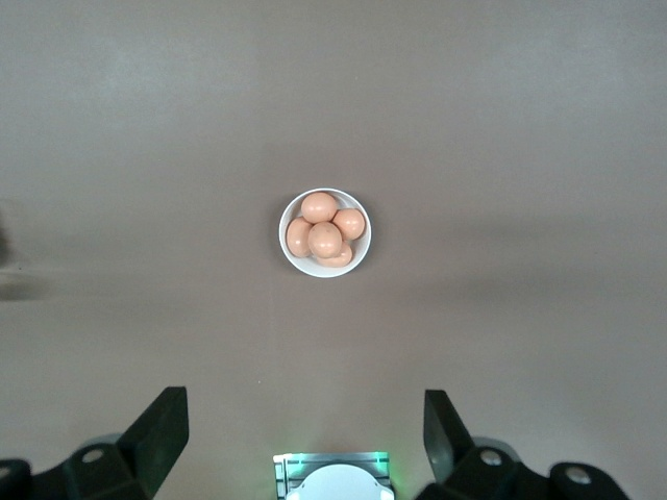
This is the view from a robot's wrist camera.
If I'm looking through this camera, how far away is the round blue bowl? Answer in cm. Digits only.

no round blue bowl in view

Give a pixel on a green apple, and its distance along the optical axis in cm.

no green apple in this image

